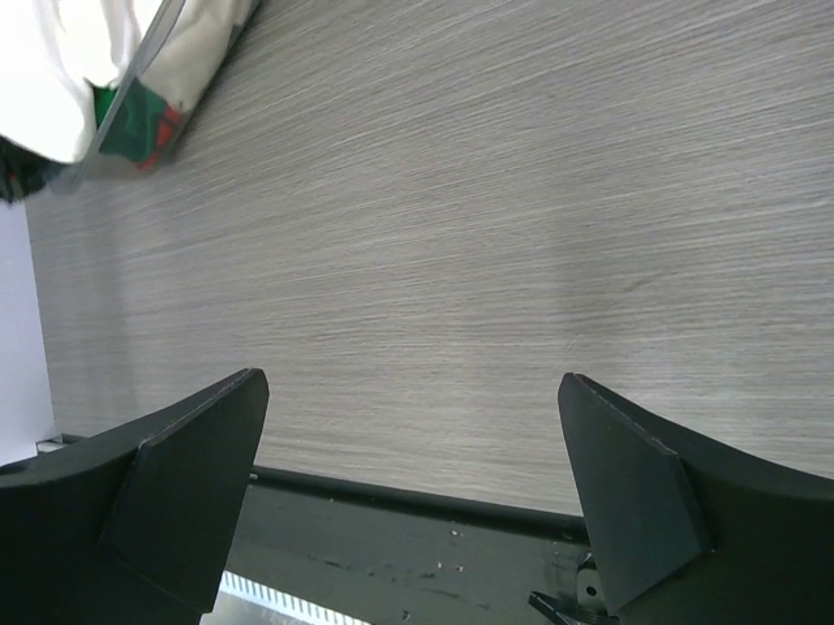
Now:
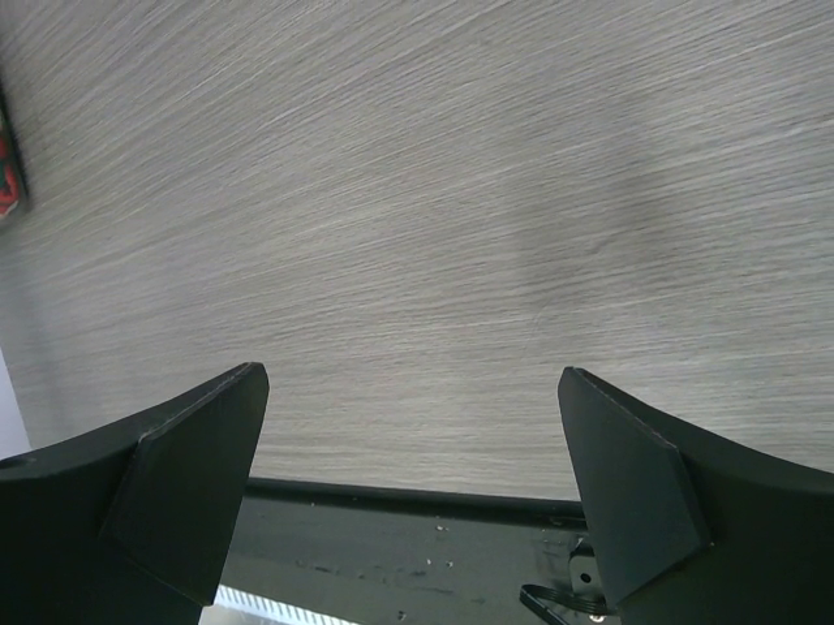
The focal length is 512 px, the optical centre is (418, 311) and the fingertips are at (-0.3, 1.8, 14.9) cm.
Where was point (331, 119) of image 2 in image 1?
[399, 145]
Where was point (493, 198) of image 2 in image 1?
[542, 232]
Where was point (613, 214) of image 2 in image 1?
[650, 258]
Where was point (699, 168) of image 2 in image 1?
[731, 226]
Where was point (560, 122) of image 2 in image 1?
[611, 173]
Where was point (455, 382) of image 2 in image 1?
[486, 395]
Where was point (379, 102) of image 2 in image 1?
[447, 136]
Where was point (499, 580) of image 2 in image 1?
[507, 587]
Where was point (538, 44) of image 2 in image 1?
[598, 103]
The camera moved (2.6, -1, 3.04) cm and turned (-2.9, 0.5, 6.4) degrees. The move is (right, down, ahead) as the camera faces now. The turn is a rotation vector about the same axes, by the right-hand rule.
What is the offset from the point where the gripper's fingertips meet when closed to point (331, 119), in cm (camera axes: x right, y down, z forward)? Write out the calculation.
In image 1: (399, 145)
Lens distortion: small
Corrected for the turn = (399, 145) rotated by (2.9, -0.5, -6.4) degrees = (374, 119)
Parallax in x = 374 - 331 = 43 px
Pixels from centre = 374 - 418 = -44 px
Depth = (focal length · move right - pixels from centre · move ahead) / parallax = (512 · 2.6 - (-44) · 3.04) / 43 = (1331.2 - (-133.76)) / 43 = 1464.96 / 43 = 34.1 cm
Right of the camera ≈ -5.8 cm
Down from the camera ≈ -12.9 cm
Offset = (right, down, depth) - fingertips = (-5.8, -12.9, 34.1) - (-0.3, 1.8, 14.9) = (-5.5, -14.7, 19.2) cm
Between the fingers? no
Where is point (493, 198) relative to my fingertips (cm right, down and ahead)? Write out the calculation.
In image 1: (542, 232)
Lens distortion: small
Corrected for the turn = (542, 232) rotated by (2.9, -0.5, -6.4) degrees = (527, 192)
Parallax in x = 527 - 493 = 34 px
Pixels from centre = 527 - 418 = 109 px
Depth = (focal length · move right - pixels from centre · move ahead) / parallax = (512 · 2.6 - 109 · 3.04) / 34 = (1331.2 - 331.36) / 34 = 999.84 / 34 = 29.4 cm
Right of the camera = (x - centre x) · depth / focal length = (493 - 418) · 29.4 / 512 = 4.3 cm
Down from the camera = (y - centre y) · depth / focal length = (198 - 311) · 29.4 / 512 = -6.5 cm
Offset = (right, down, depth) - fingertips = (4.3, -6.5, 29.4) - (-0.3, 1.8, 14.9) = (4.6, -8.3, 14.5) cm
Between the fingers? no
